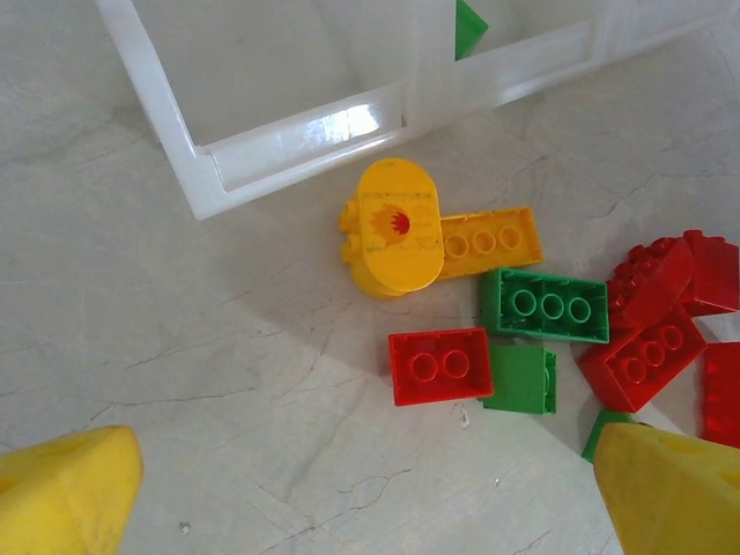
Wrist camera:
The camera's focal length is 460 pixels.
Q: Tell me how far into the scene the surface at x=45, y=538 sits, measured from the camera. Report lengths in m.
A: About 0.067 m from the camera.
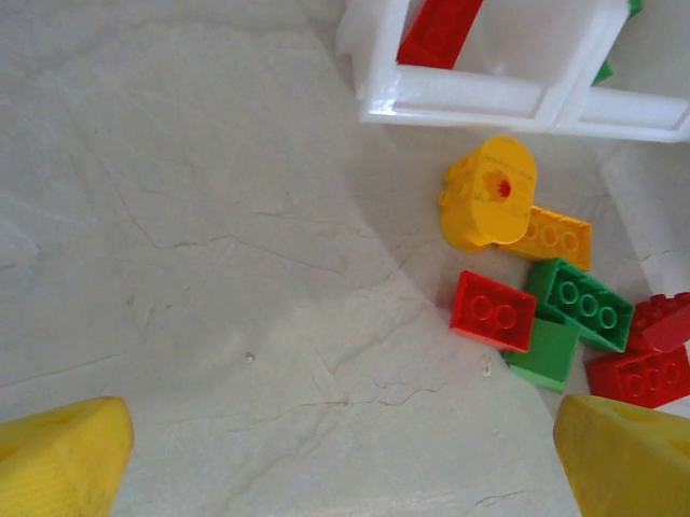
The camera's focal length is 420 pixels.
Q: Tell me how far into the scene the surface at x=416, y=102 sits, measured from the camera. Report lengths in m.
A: About 0.215 m from the camera.
